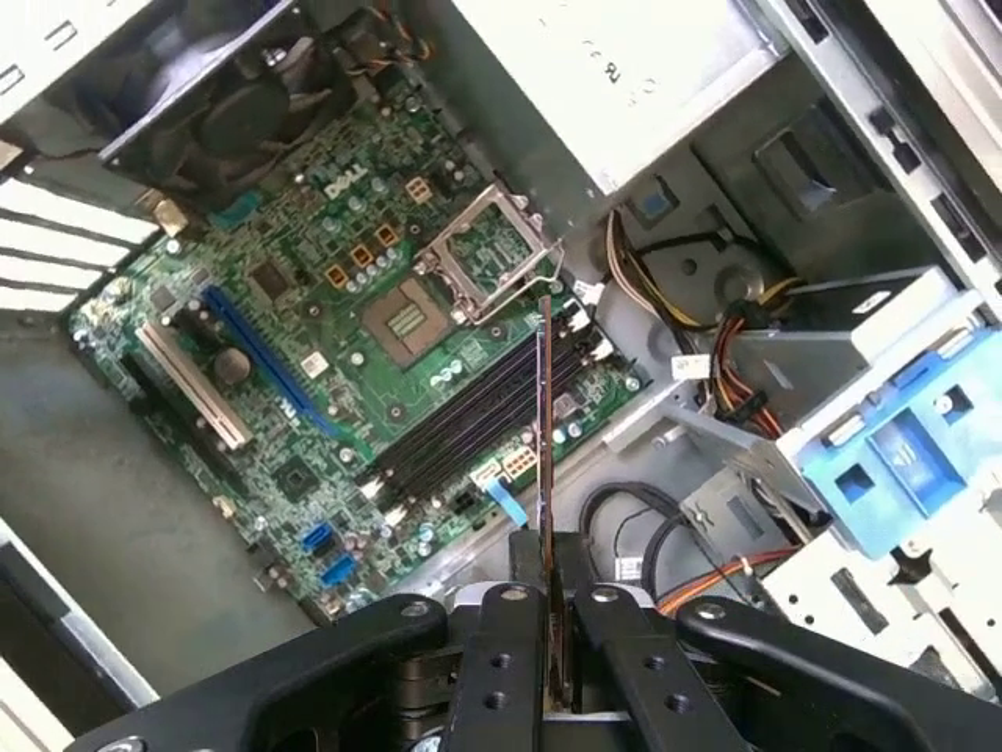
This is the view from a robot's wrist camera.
To grasp the chip seen at (404, 320), what opening width is needed? Roughly is fine. -> About 39mm, judging by the image.
What's the depth to the chip seen at (404, 320)? Roughly is fine. -> Estimated at 358mm.
Where along the depth axis is the green board seen at (310, 257), counting from the camera? Roughly is fine. -> Estimated at 356mm.
Say how far the green board seen at (310, 257) is from the chip seen at (404, 320). Roughly is fine. -> About 65mm.
